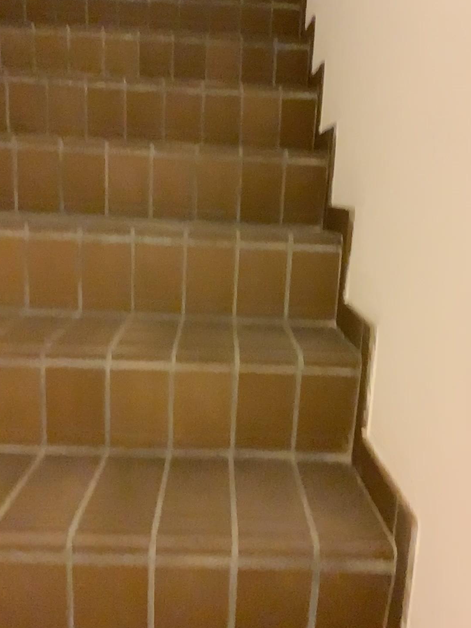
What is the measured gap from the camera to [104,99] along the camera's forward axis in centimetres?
190

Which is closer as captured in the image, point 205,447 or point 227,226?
point 205,447

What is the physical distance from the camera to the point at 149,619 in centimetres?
93

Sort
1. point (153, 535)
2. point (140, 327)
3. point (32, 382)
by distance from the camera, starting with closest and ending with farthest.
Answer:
point (153, 535) → point (32, 382) → point (140, 327)

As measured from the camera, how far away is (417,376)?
2.92 feet

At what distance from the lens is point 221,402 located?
1.17 metres

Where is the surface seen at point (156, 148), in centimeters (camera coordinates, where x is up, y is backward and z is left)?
(40, -168, 19)

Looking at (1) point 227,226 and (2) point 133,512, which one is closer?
(2) point 133,512

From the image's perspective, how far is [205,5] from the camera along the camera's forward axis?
2.33 metres

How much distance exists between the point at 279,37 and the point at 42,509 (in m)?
1.78

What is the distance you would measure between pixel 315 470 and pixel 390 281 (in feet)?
1.08

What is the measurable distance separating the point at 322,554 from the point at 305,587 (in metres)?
0.05

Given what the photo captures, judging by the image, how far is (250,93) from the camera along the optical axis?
194cm

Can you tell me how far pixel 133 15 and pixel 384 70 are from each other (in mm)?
1365

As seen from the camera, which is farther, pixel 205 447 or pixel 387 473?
pixel 205 447

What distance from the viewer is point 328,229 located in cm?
143

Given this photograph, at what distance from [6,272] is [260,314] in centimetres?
52

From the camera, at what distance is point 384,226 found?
1.10m

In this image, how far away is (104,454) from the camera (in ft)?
3.75

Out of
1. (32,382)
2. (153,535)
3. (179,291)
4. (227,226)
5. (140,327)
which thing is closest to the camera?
(153,535)

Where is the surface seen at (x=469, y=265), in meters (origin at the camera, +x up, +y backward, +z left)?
(0.05, -0.72, -0.24)

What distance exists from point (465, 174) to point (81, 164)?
112 centimetres

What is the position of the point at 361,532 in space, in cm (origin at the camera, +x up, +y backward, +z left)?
(-30, -97, -17)
